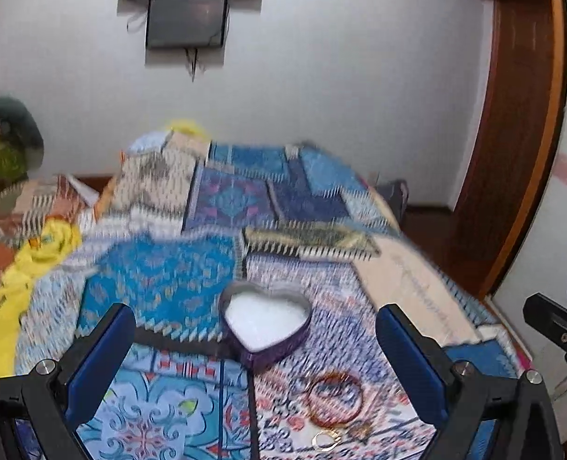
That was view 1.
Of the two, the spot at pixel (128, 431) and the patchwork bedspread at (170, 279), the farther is the patchwork bedspread at (170, 279).
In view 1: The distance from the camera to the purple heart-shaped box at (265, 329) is 28 cm.
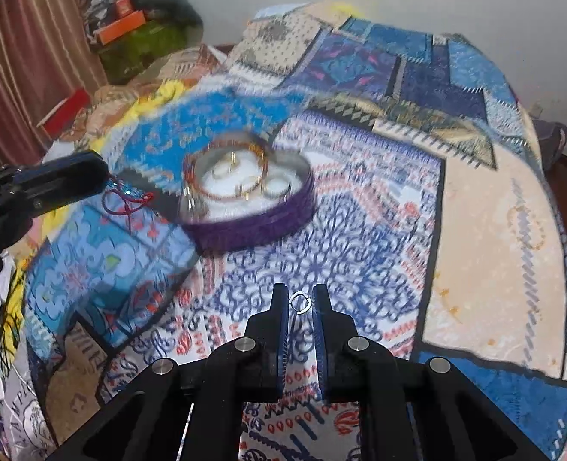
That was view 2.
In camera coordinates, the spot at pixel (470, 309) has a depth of 15 cm.
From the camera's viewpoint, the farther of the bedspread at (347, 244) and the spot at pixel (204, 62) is the spot at pixel (204, 62).
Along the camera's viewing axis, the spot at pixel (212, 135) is 28 cm out.
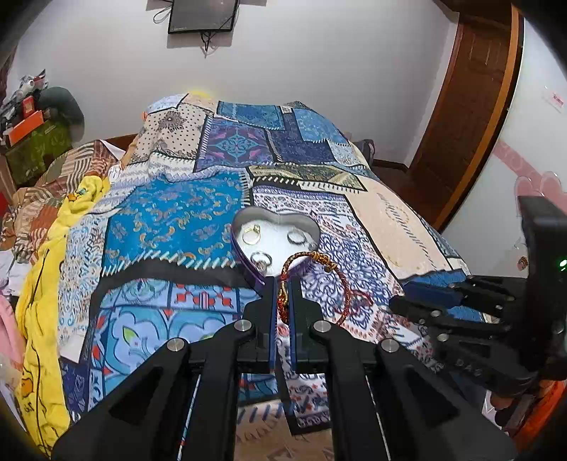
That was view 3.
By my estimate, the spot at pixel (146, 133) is 51 cm from the camera.
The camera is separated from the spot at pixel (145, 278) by 18 cm.
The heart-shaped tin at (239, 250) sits 21 cm from the camera.
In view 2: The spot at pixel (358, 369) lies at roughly 7 cm from the camera.
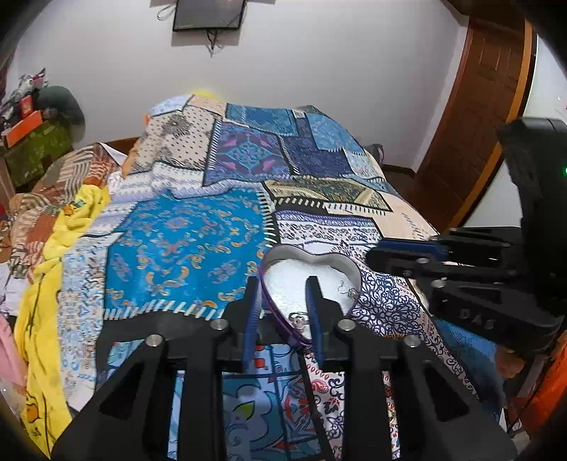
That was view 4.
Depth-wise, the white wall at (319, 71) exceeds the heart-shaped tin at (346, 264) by 96 cm.
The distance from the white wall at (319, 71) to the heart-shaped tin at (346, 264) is 147 cm.
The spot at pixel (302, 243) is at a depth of 27 cm.
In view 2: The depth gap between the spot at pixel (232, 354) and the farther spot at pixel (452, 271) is 9 cm.
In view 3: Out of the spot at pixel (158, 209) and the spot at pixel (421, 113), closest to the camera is the spot at pixel (158, 209).
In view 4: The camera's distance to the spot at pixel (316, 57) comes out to 110 cm.
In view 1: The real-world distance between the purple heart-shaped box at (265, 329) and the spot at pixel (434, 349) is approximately 22 cm.
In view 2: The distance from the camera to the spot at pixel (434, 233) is 19 cm.
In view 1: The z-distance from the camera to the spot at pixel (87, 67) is 109 cm.
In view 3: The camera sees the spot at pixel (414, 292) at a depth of 17 cm.
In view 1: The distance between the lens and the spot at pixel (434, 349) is 8 cm.
